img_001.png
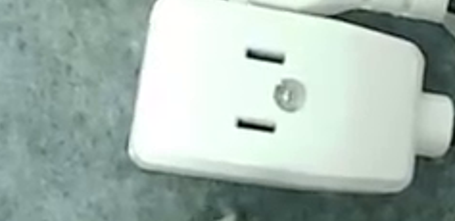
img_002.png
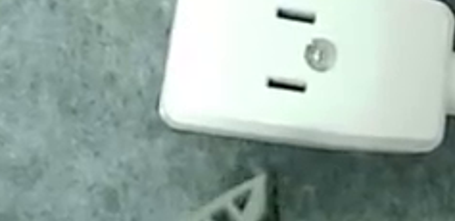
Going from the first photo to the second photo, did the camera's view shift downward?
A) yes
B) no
A)
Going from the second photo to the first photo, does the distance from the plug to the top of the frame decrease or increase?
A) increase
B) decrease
A)
